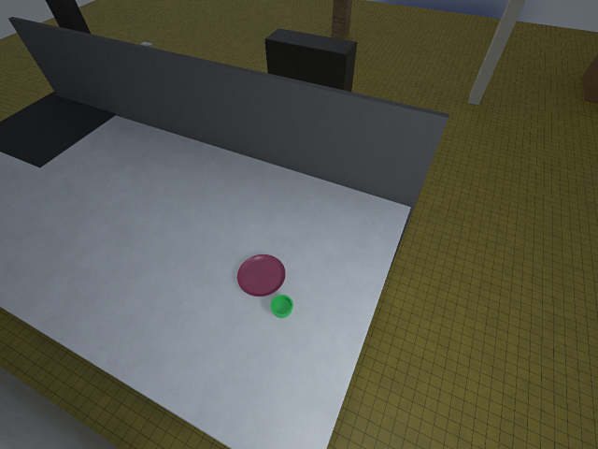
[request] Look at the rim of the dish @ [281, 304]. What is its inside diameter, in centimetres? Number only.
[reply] 5.1
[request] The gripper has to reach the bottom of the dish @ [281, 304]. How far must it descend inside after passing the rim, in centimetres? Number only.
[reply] 1.8
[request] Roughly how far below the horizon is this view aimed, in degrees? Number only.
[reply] 51
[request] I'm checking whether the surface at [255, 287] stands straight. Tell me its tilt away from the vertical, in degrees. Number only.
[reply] 89
